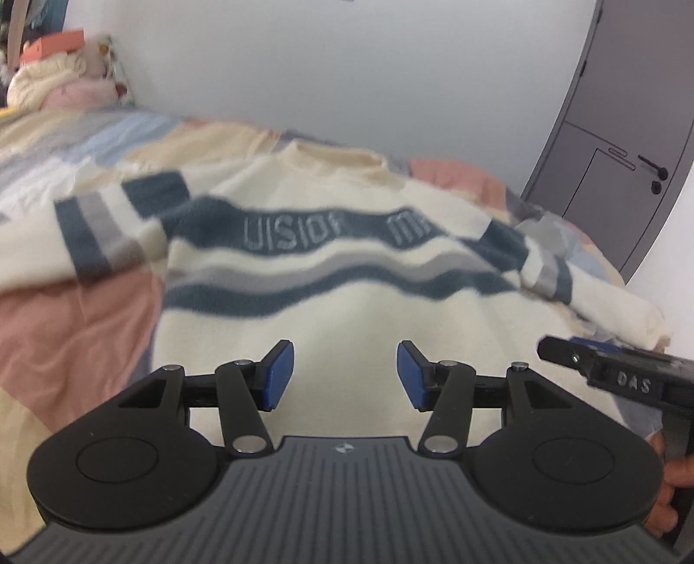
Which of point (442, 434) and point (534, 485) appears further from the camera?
point (442, 434)

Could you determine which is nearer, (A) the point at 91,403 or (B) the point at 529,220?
(A) the point at 91,403

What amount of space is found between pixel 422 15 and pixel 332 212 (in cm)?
143.1

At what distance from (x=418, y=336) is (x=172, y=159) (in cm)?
45.8

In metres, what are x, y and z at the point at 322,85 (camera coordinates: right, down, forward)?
(-0.131, -0.897, 1.383)

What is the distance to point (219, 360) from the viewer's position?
21.0cm

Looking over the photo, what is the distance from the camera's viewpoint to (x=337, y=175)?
1.666 ft

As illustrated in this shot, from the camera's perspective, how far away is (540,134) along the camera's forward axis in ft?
4.985

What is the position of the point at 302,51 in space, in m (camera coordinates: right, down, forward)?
(-0.225, -1.041, 1.274)

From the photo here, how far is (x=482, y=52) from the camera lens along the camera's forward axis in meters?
1.269

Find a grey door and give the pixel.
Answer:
[625, 165]

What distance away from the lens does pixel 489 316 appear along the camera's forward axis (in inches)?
12.59

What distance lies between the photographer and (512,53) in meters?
1.253

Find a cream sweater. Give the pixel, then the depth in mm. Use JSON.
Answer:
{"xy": [330, 321], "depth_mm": 260}

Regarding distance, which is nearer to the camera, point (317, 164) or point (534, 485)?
point (534, 485)

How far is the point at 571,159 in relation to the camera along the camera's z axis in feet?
4.516

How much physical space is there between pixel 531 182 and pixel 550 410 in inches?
79.47

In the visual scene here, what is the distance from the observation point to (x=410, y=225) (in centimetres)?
42.0

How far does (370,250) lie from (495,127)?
159.9 centimetres

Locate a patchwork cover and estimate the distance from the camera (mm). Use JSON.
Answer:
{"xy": [74, 321], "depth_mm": 183}
